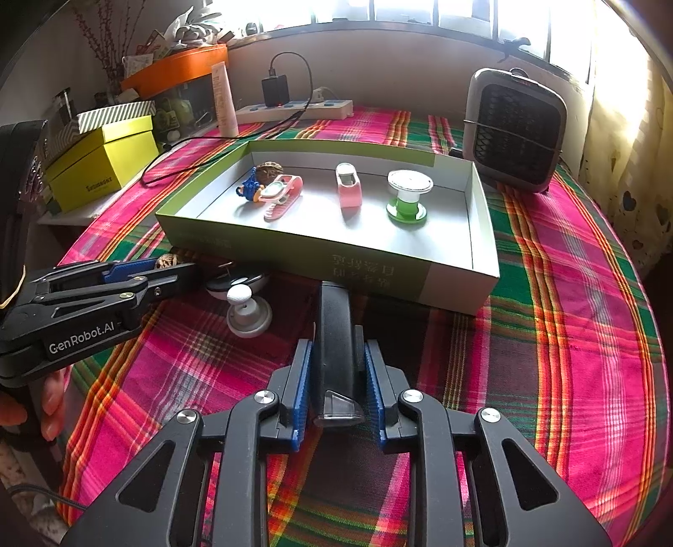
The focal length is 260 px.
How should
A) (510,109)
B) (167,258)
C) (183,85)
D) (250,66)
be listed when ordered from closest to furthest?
(167,258)
(510,109)
(183,85)
(250,66)

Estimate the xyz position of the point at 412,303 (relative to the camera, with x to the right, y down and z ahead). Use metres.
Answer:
(0.045, 0.013, 0.146)

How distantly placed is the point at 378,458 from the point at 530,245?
7.88 inches

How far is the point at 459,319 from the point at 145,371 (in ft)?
0.640

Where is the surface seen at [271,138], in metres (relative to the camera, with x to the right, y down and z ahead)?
(-0.100, -0.225, 0.353)

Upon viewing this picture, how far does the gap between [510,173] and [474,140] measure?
54mm

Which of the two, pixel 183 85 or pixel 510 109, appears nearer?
pixel 510 109

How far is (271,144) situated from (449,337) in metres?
0.252

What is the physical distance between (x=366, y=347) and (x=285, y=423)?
52 millimetres

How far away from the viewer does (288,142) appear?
9.52 inches

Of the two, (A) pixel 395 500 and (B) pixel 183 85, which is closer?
(A) pixel 395 500

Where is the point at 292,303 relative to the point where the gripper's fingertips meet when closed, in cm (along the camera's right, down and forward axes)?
(-2.6, -2.4, 2.3)

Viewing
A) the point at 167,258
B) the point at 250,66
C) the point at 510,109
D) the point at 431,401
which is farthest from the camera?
the point at 250,66

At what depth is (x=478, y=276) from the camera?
116mm

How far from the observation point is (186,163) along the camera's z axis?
1.059ft

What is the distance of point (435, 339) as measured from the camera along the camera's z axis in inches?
5.18

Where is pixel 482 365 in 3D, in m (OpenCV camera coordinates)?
(0.080, 0.045, 0.119)

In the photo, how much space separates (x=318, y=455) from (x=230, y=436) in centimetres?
5.6

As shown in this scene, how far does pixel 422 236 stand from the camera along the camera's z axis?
0.182 meters

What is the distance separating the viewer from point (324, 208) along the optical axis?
8.23 inches

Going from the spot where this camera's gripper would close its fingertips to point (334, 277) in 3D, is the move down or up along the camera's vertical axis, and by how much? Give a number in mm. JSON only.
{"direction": "up", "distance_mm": 39}

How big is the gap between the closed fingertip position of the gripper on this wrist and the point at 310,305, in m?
0.035

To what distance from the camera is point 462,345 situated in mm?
127

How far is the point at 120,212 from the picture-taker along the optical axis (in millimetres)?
261

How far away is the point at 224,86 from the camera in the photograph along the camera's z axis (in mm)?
307

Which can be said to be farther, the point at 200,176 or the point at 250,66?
the point at 250,66

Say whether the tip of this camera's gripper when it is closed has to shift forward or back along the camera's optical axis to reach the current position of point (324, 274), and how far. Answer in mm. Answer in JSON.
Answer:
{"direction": "forward", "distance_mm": 23}
